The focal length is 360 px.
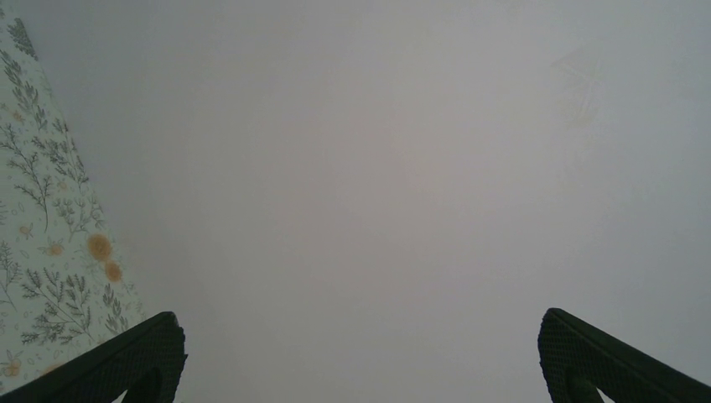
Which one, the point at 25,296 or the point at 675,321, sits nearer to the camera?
the point at 25,296

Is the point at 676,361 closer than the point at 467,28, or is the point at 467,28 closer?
the point at 467,28

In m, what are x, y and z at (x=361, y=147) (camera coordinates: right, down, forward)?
(0.007, -0.080, 0.502)

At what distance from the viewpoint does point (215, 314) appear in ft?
1.816

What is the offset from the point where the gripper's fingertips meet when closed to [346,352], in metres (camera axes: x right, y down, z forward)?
(-0.018, 0.190, 0.451)

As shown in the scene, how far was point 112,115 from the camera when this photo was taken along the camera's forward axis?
1.704 feet

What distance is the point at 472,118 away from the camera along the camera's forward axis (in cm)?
48.6

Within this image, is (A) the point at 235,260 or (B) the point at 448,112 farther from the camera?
(A) the point at 235,260

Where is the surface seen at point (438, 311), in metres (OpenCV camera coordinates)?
(0.120, 0.156, 0.526)

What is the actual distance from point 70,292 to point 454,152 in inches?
20.78

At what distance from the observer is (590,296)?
50.7 centimetres

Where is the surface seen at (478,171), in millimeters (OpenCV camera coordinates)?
(167, -45, 495)

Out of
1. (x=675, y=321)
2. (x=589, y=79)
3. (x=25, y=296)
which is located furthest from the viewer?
(x=675, y=321)

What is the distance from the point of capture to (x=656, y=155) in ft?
1.565

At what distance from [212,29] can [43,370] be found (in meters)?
0.458

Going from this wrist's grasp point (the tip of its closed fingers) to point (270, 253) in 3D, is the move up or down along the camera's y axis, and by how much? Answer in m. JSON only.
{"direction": "down", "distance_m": 0.039}

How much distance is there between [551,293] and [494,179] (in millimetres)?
184

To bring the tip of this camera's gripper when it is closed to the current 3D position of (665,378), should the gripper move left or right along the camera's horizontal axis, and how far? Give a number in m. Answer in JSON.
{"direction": "right", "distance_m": 0.049}

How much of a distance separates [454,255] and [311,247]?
0.205 meters

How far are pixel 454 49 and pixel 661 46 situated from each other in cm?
26.4

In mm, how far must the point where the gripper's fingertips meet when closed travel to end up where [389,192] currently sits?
418

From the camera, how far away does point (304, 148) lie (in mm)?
508

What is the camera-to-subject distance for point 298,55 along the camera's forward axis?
0.491 metres

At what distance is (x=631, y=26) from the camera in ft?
1.507

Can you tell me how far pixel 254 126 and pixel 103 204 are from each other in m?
0.263

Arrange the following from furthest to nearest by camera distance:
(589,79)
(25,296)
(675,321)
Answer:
(675,321) → (589,79) → (25,296)

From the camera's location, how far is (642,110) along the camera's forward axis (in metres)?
0.471
